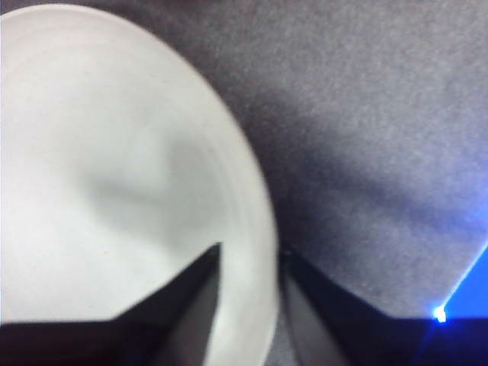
<question>How do I reposition the tool tip sideways and up or down so it's aimed at the plate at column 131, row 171? Measure in inches.</question>
<answer>left 2.1 inches, up 0.8 inches</answer>
<question>Would the hand remain short of the plate following a 2.8 inches forward move along its axis? Return a boolean.</question>
<answer>false</answer>
